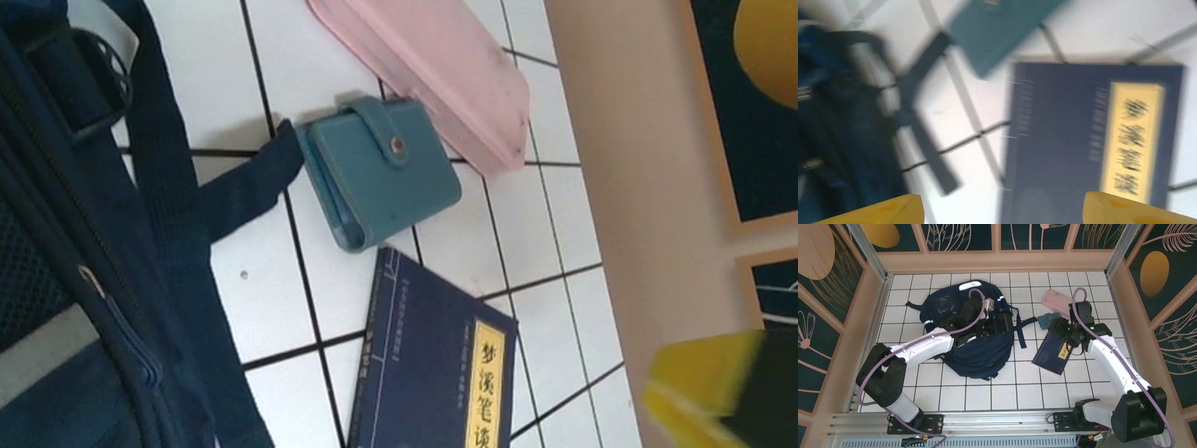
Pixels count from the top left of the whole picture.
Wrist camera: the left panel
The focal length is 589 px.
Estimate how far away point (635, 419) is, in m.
0.58
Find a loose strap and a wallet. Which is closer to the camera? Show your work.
Loose strap: pixel (185, 246), depth ~ 24.2 cm
Wallet: pixel (381, 169), depth ~ 33.0 cm
Comparison: 24.2 < 33.0
Answer: loose strap
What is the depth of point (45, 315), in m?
0.14
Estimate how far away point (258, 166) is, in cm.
27.3
